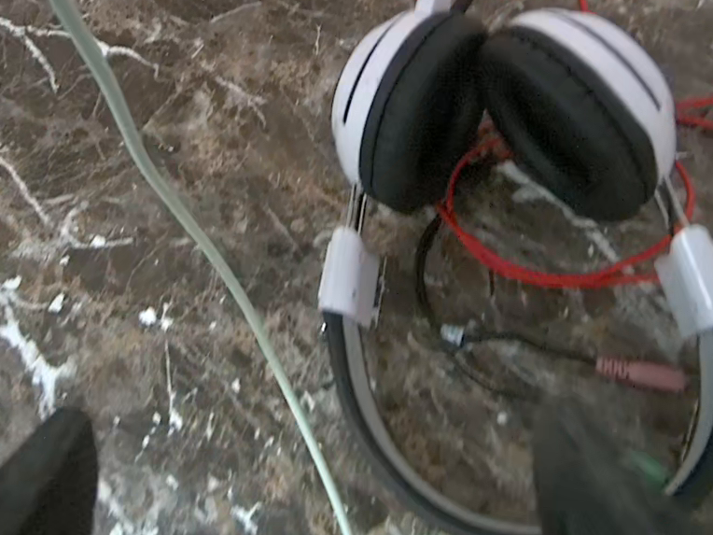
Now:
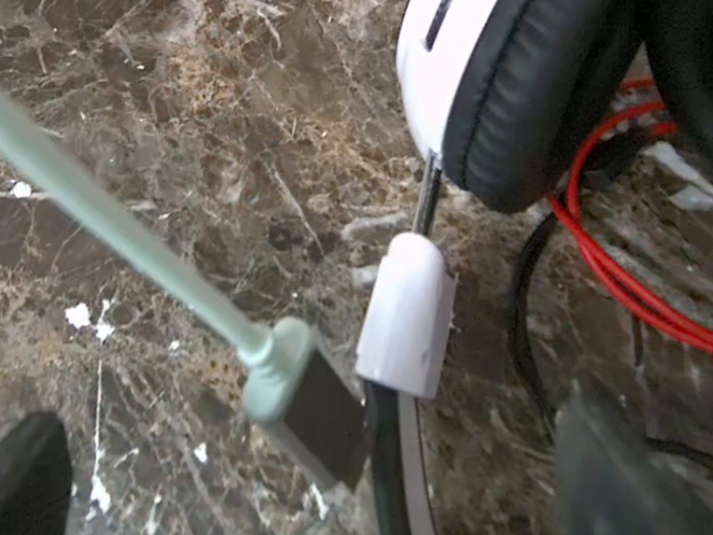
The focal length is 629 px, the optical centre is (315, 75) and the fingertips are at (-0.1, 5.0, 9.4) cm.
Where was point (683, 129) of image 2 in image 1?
[514, 153]
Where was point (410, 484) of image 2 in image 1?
[353, 366]
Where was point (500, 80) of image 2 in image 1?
[380, 138]
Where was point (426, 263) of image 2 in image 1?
[351, 242]
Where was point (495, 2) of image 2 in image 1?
[373, 95]
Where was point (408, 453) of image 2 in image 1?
[351, 350]
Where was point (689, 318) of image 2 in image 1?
[519, 265]
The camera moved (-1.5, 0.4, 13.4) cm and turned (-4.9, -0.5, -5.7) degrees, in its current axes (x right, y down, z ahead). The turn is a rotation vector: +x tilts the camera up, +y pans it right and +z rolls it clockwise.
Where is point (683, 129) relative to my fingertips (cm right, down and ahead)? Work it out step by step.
In image 1: (514, 153)
Lens distortion: small
Without the rotation = (514, 153) rotated by (4.9, 0.5, 5.7) degrees = (512, 119)
Parallax in x = 512 - 683 = -171 px
Pixels from centre = 512 - 315 = 197 px
Depth = (focal length × move right - pixels from centre × move ahead) / parallax = (629 × (-1.5) - 197 × 13.4) / (-171) = (-943.5 - 2639.8) / (-171) = -3583.3 / (-171) = 21.0 cm
Right of the camera = (x - centre x) × depth / focal length = (683 - 315) × 21.0 / 629 = 12.3 cm
Down from the camera = (y - centre y) × depth / focal length = (129 - 75) × 21.0 / 629 = 1.8 cm
From the fingertips = (right, down, depth) - fingertips = (12.3, 1.8, 21.0) - (-0.1, 5.0, 9.4) = (12.4, -3.2, 11.6) cm
Between the fingers? no
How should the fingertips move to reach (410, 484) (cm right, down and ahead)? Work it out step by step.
In image 1: (353, 366)
Lens distortion: small
Without the rotation = (353, 366) rotated by (4.9, 0.5, 5.7) degrees = (332, 306)
Parallax in y = 306 - 484 = -178 px
Pixels from centre = 306 - 75 = 231 px
Depth = (focal length × move down - pixels from centre × move ahead) / parallax = (629 × 0.4 - 231 × 13.4) / (-178) = (251.6 - 3095.4) / (-178) = -2843.8 / (-178) = 16.0 cm
Right of the camera ≈ 2.4 cm
Down from the camera ≈ 9.7 cm
From the fingertips = (right, down, depth) - fingertips = (2.4, 9.7, 16.0) - (-0.1, 5.0, 9.4) = (2.5, 4.7, 6.6) cm
Between the fingers? no
